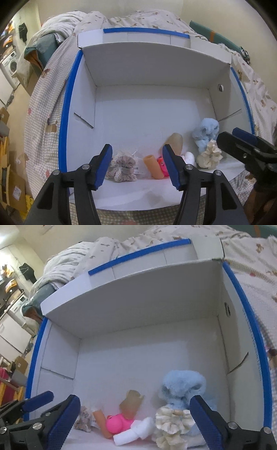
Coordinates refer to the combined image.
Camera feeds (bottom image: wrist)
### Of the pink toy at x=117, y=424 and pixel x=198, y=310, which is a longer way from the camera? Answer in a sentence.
Depth comparison of the pink toy at x=117, y=424 and pixel x=198, y=310: the farther is pixel x=198, y=310.

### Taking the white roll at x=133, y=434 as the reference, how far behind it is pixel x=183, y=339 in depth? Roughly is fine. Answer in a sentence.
From the viewpoint, pixel x=183, y=339 is farther than the white roll at x=133, y=434 by approximately 78 millimetres.

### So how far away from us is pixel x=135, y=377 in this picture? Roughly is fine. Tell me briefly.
From the lens, pixel x=135, y=377 is about 238 millimetres away.

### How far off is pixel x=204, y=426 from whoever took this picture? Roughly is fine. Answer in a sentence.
Relative to the camera, pixel x=204, y=426 sits at a depth of 71 millimetres.

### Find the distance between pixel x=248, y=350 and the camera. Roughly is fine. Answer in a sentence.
As far as I can tell, pixel x=248, y=350 is 107 millimetres from the camera.

